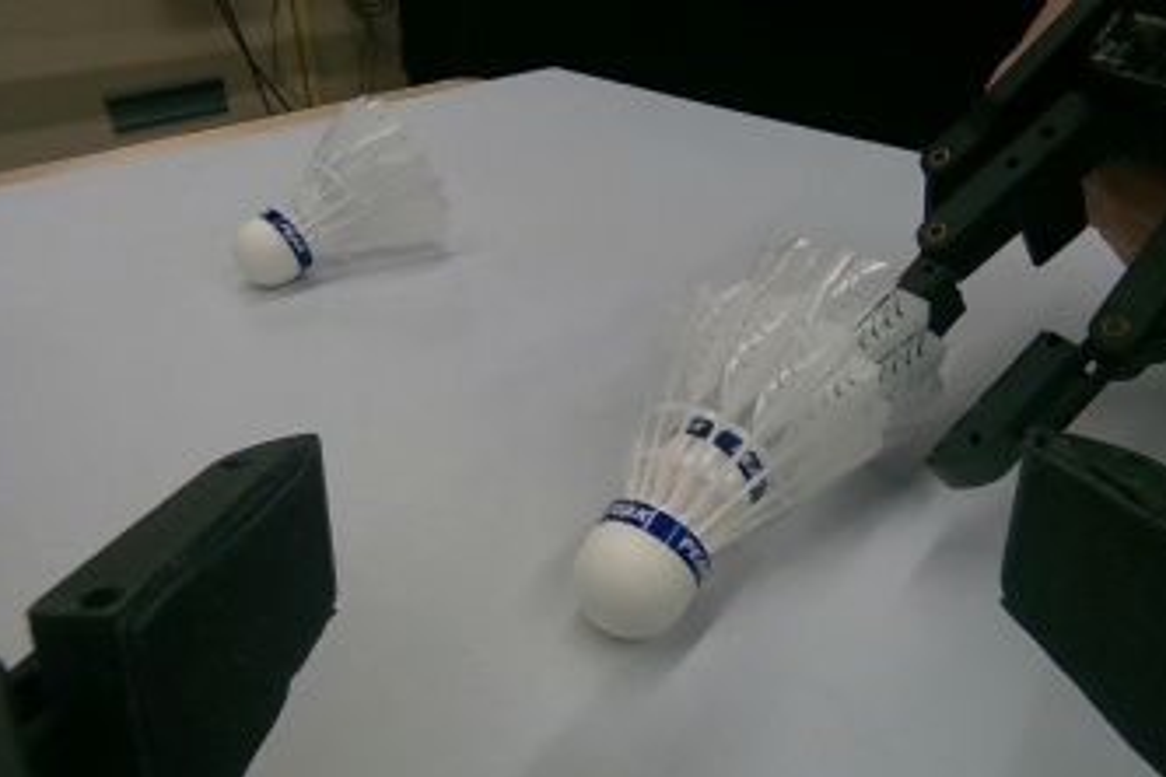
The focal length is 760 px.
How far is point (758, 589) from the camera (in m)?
0.18
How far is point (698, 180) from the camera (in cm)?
41.0
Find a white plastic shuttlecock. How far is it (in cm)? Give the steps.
Pixel: (803, 355)
Endpoints: (664, 351), (792, 503)
Apparent span = √((792 - 664)² + (503 - 351)²) = 199 px
True span ≈ 4.6 cm
Depth = focal length × true span / apparent span = 760 × 4.6 / 199 = 17.6 cm
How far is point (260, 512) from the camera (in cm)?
7.6
